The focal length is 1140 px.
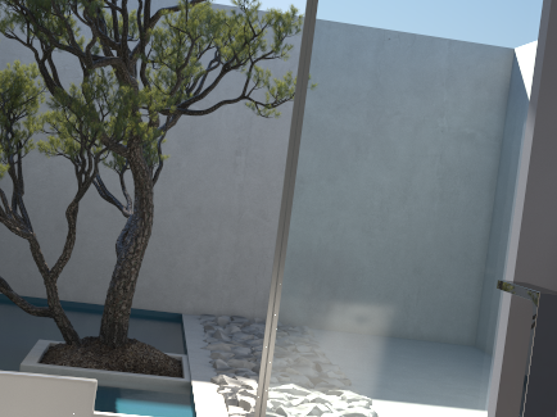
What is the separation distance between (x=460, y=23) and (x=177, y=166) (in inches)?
235

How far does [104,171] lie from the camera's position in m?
10.0

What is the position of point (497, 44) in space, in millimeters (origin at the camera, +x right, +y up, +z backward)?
(838, 628, -4336)

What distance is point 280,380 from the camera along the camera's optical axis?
4.29 metres

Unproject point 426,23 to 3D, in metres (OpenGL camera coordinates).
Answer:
(0.56, 0.70, -4.31)

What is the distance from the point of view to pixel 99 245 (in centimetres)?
1001

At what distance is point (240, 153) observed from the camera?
398 inches

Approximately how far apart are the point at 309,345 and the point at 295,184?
62 cm

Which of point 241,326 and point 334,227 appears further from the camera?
point 241,326

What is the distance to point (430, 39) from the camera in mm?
4312

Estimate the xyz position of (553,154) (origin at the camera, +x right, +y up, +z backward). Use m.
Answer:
(1.04, 0.20, -4.25)

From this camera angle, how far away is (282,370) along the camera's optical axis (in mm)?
4288

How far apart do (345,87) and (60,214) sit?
6.11m

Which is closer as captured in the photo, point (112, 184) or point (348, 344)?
point (348, 344)

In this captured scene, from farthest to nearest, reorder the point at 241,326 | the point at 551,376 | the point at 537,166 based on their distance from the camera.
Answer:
the point at 241,326
the point at 537,166
the point at 551,376

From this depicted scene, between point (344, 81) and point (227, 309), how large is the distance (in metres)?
6.06

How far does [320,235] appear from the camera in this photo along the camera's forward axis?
4.29 meters

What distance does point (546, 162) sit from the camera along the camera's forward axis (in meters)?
4.25

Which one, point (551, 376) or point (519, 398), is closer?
point (551, 376)

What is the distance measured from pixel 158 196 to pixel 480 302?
6000 millimetres

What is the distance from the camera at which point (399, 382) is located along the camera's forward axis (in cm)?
434

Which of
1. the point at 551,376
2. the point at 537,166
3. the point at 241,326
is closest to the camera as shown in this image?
the point at 551,376

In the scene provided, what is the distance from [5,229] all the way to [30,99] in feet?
8.79
